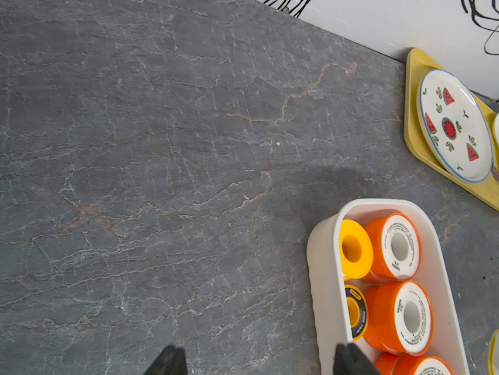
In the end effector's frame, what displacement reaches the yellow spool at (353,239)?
0.103m right, 0.100m down and 0.200m forward.

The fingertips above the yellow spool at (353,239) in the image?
No.

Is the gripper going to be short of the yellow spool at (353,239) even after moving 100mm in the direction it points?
yes

